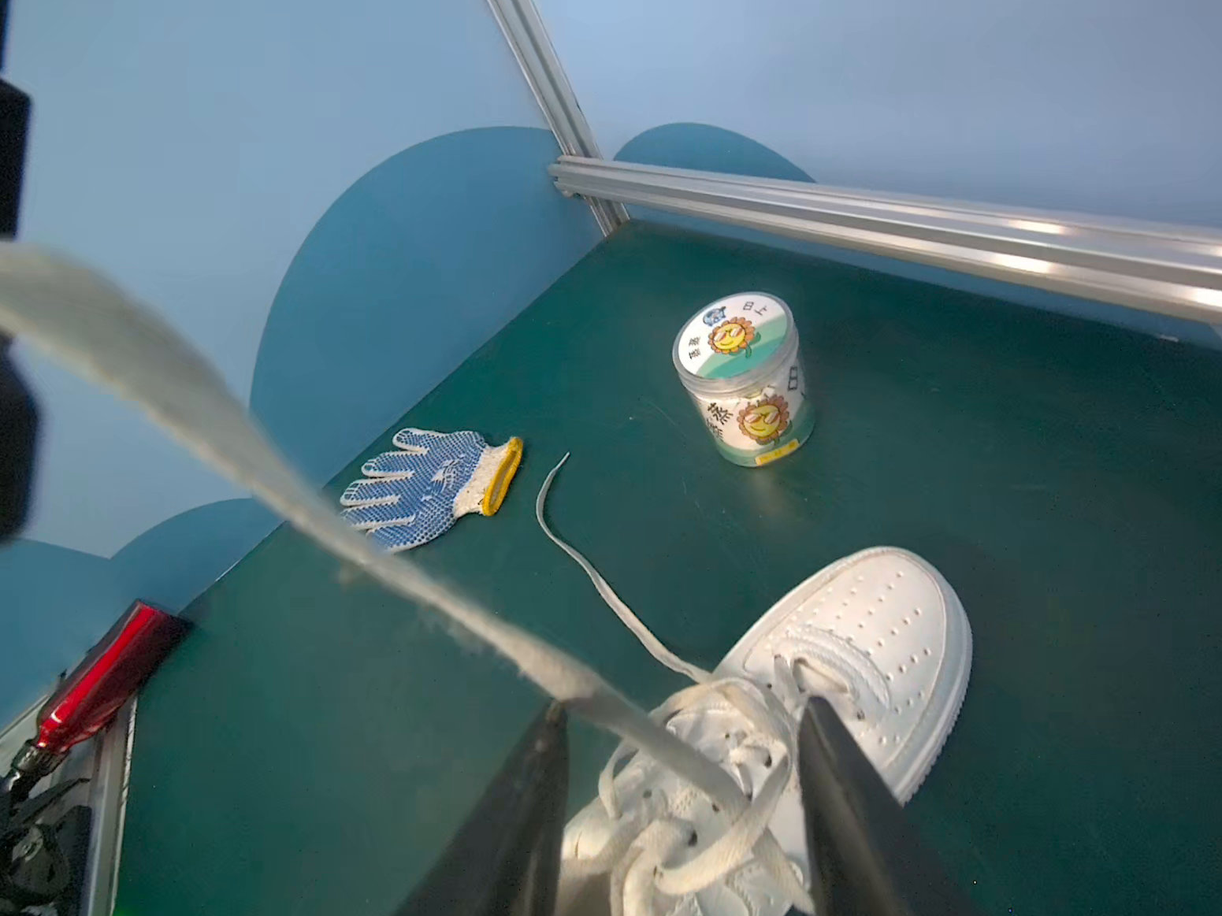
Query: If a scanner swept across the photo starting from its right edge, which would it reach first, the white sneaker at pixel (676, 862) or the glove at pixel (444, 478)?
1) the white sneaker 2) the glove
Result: 1
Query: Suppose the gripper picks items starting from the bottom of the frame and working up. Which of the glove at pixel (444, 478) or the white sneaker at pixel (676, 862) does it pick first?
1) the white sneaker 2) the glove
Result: 1
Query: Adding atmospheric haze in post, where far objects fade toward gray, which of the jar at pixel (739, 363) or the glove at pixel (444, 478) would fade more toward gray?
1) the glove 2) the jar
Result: 1
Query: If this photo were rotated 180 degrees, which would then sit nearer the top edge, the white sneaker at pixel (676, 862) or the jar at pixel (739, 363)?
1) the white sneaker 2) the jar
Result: 1
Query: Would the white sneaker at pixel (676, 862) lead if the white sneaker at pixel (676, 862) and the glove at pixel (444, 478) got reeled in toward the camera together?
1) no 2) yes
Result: 2
